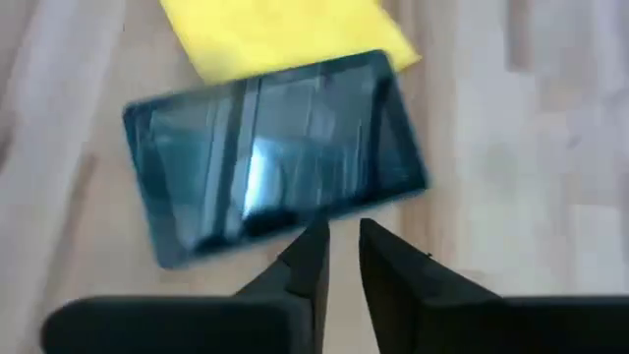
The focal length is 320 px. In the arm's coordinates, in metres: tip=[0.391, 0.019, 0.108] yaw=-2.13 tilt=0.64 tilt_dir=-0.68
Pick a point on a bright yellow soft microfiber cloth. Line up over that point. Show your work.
Bright yellow soft microfiber cloth: pixel (248, 37)
Spot straight below the gripper: (318, 254)
Error right in the image ≈ -0.054 m
Error up in the image ≈ 0.161 m
Image right, in the arm's axes = (cos(yaw), sin(yaw)) = (cos(-2.13), sin(-2.13)) = (-0.531, -0.848)
Image up, in the arm's axes = (-sin(yaw), cos(yaw)) = (0.848, -0.531)
Move = error right · image right + error up · image up = -0.054 · (-0.531, -0.848) + 0.161 · (0.848, -0.531) = (0.165, -0.040) m
New position = tip + move = (0.391, 0.019) + (0.165, -0.040) = (0.556, -0.021) m
Distance to move = √(0.165² + (-0.040)²) = 0.170 m
Lined up to begin with (within 0.02 m)? 0.170 ≥ 0.02, so no
